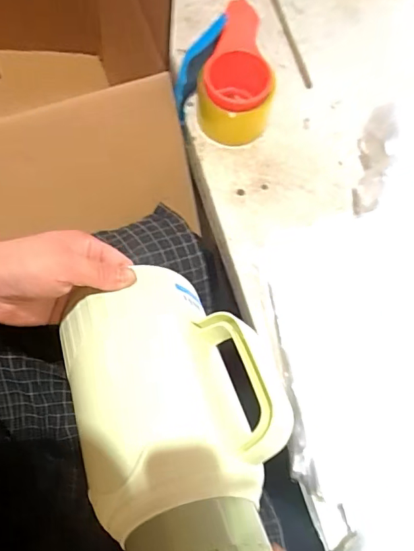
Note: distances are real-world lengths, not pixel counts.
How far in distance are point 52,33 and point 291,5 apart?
49.2cm

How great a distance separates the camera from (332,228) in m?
0.563

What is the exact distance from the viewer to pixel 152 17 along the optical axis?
1019 mm

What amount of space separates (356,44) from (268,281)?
1.241ft

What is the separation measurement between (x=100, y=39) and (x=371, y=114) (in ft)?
2.035

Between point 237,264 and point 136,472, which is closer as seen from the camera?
point 136,472

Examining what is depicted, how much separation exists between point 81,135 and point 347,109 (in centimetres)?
34.6

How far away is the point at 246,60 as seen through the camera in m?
0.607

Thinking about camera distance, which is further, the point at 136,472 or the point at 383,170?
the point at 383,170

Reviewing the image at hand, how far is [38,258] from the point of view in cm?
32.6

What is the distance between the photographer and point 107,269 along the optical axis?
356 mm

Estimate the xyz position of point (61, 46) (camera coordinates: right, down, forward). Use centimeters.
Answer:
(-29.9, -42.6, 101.6)

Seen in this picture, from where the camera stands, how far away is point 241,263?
0.553 metres

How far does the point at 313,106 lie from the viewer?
669 millimetres

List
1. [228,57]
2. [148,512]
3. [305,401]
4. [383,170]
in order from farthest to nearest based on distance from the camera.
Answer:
[228,57] > [383,170] > [305,401] > [148,512]

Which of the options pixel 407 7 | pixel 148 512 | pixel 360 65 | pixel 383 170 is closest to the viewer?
pixel 148 512

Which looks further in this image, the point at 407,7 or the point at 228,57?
the point at 407,7

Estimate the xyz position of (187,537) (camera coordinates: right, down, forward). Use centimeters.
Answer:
(-1.0, 15.1, 21.9)

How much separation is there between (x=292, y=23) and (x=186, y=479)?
2.240 feet

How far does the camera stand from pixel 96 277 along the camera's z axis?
1.123 ft

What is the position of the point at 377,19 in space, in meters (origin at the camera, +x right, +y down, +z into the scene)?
(0.229, -0.325, 0.756)

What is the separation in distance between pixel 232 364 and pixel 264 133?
0.376m

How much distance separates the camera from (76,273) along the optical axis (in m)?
0.333
